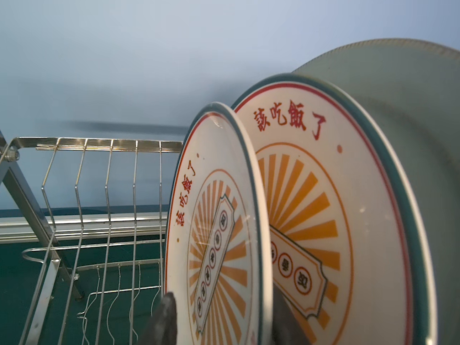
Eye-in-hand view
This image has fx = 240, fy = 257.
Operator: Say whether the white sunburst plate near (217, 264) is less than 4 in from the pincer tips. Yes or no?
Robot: Yes
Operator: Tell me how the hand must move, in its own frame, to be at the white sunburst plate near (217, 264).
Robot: Right: 0.2 in, down: 1.1 in, forward: 1.7 in
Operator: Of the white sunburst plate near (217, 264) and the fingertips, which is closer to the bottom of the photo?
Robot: The fingertips
